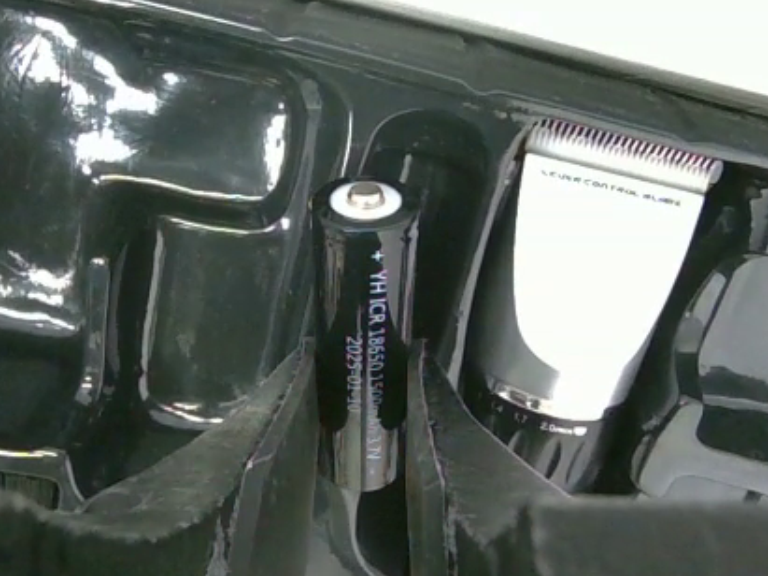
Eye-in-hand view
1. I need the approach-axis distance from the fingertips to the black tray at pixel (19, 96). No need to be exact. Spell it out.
six centimetres
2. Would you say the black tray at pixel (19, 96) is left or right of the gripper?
left
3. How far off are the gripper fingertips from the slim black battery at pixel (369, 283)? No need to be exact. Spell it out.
three centimetres
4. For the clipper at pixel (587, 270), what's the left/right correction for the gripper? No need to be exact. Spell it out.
right: five centimetres
